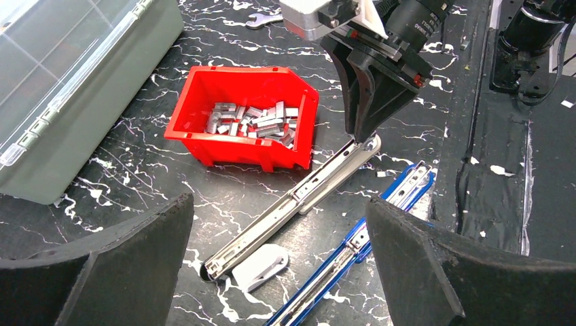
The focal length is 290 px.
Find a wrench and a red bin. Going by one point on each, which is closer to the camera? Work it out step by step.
Wrench: at (261, 20), depth ≈ 55.6 cm
Red bin: at (255, 87), depth ≈ 42.4 cm
Comparison: 42.4 < 55.6
Answer: red bin
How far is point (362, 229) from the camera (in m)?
0.332
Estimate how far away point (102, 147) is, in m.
0.470
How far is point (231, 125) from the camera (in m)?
0.445
